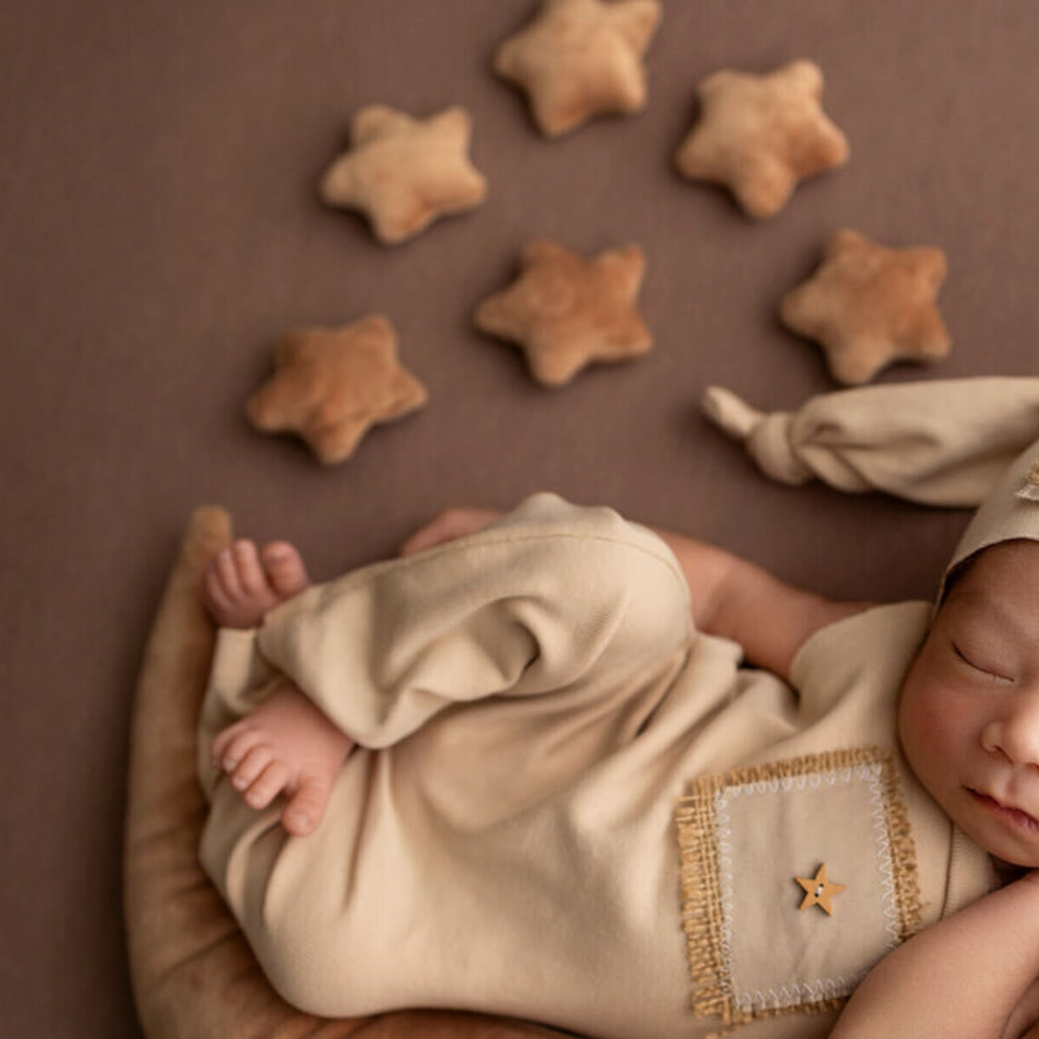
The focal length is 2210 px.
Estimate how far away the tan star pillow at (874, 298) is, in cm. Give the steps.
Endpoints: (778, 313), (941, 313)
Physical size ≈ 5.4 cm
Size in the image = 941 - 778 = 163 px
Distance from the camera = focal length * physical size / size in the image = 2210 * 5.4 / 163 = 73.2 cm
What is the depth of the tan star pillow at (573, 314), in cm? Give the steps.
Endpoints: (472, 322), (645, 322)
Physical size ≈ 5.8 cm
Size in the image = 645 - 472 = 173 px
Distance from the camera = focal length * physical size / size in the image = 2210 * 5.8 / 173 = 74.1 cm
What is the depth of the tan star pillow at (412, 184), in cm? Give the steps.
Endpoints: (319, 183), (487, 184)
Physical size ≈ 5.7 cm
Size in the image = sqrt((487 - 319)^2 + (184 - 183)^2) = 168 px
Distance from the camera = focal length * physical size / size in the image = 2210 * 5.7 / 168 = 75.0 cm
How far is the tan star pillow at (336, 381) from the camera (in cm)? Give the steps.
Endpoints: (253, 426), (393, 327)
Physical size ≈ 5.7 cm
Size in the image = sqrt((393 - 253)^2 + (426 - 327)^2) = 171 px
Distance from the camera = focal length * physical size / size in the image = 2210 * 5.7 / 171 = 73.7 cm
